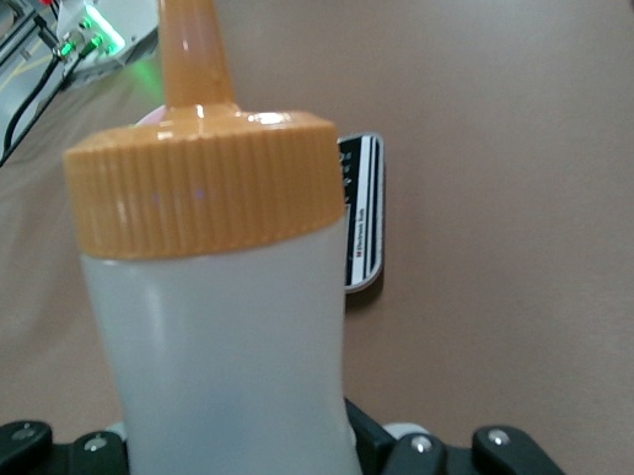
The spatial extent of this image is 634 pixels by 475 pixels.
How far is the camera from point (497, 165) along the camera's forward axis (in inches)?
13.13

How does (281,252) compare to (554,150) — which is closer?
(281,252)

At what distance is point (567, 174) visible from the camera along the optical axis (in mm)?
305

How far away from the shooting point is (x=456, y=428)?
24.2cm

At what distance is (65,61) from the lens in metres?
0.822

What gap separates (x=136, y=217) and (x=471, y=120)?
34.3 centimetres

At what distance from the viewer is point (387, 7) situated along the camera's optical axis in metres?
0.537

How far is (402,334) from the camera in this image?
0.936 feet

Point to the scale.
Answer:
[363,222]

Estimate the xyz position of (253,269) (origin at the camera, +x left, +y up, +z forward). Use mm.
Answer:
(10, -5, 78)

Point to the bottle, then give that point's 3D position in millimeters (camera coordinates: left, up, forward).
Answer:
(215, 332), at (17, -16, 80)

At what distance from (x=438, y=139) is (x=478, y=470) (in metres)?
0.305

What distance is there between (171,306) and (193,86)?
39 mm

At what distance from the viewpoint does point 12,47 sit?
1.458m

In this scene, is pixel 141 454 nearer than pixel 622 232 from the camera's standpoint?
Yes

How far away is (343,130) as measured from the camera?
43.0 cm

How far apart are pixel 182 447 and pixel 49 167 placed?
2.221ft

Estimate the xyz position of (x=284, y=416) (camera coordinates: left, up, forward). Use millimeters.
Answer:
(6, -33, 89)

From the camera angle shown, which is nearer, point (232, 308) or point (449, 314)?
point (232, 308)
